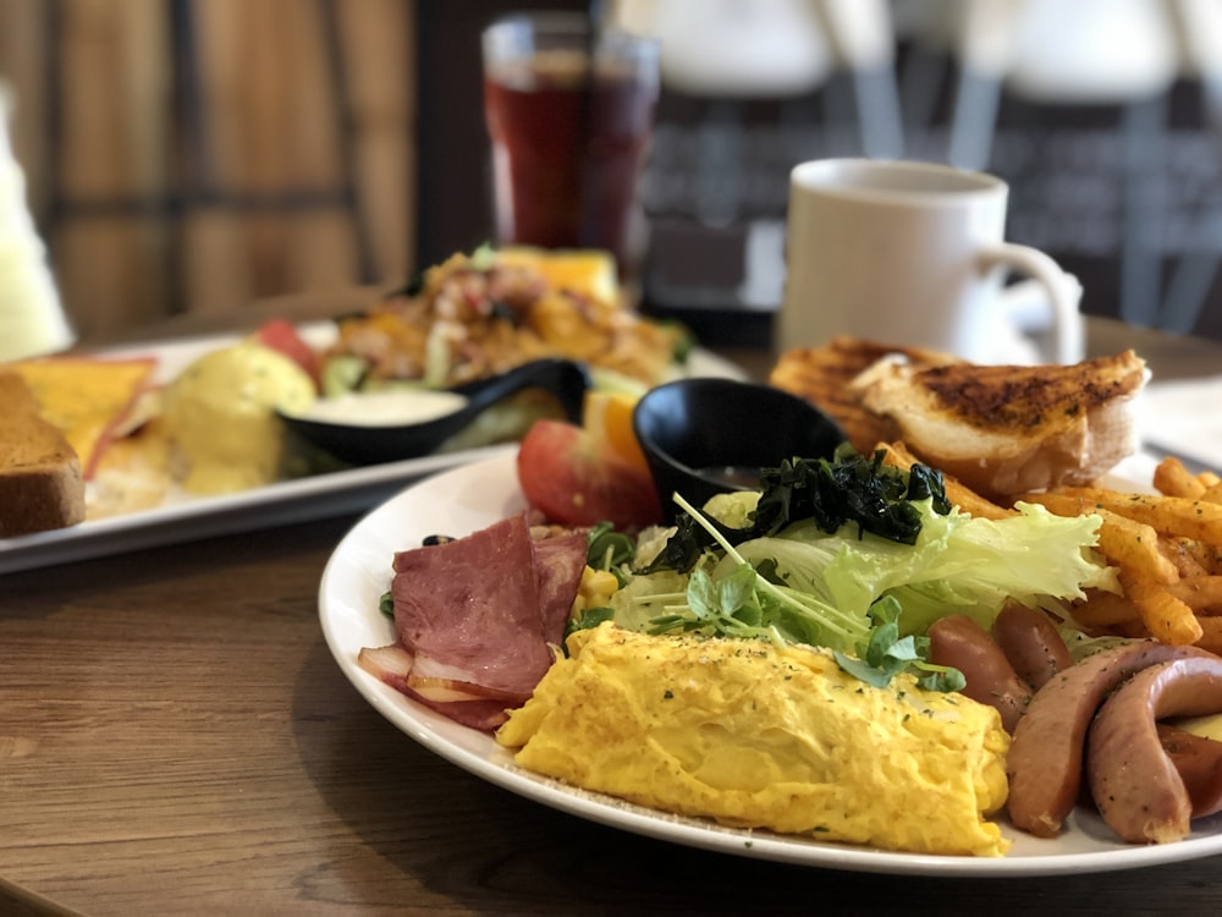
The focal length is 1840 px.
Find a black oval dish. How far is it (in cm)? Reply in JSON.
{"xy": [451, 423], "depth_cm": 70.5}
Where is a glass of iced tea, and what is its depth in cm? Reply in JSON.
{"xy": [568, 130], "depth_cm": 94.3}
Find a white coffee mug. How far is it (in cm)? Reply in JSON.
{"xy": [913, 264], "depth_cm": 76.6}
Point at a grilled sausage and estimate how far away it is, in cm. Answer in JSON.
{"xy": [1067, 731], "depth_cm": 48.9}
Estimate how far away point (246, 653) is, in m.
0.593
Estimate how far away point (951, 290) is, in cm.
77.1
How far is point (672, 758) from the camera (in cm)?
48.6
